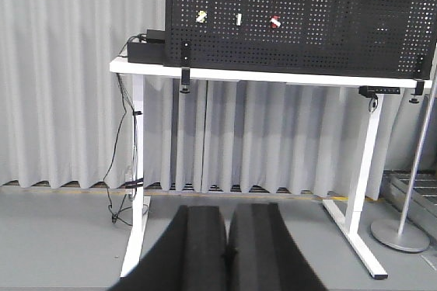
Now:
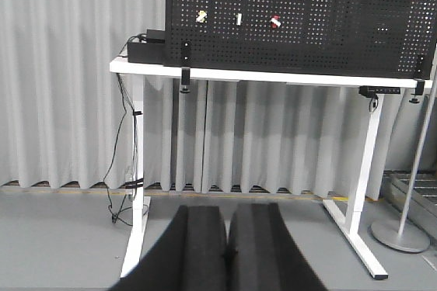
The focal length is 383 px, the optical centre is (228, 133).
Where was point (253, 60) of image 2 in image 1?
[253, 60]
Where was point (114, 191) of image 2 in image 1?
[114, 190]
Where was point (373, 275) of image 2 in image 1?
[373, 274]
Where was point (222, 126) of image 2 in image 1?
[222, 125]
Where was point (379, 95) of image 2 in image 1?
[378, 95]
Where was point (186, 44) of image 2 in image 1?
[186, 44]
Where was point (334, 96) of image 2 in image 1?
[334, 96]
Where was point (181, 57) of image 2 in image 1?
[181, 57]
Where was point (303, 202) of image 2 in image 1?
[303, 202]
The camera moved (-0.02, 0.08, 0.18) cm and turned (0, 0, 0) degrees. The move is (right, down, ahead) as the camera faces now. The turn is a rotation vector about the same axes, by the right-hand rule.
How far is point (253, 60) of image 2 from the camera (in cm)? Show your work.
In image 1: (253, 60)
Lens distortion: small
Corrected for the turn = (253, 60) rotated by (0, 0, 0) degrees = (253, 60)
Shift in x = 253 - 253 = 0 px, too small to triangulate
Depth by eye ≈ 134.7 cm
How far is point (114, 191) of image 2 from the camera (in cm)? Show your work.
In image 1: (114, 190)
Lens distortion: small
Corrected for the turn = (114, 190) rotated by (0, 0, 0) degrees = (114, 190)
Shift in y = 190 - 191 = -1 px, too small to triangulate
Depth by eye ≈ 216.1 cm
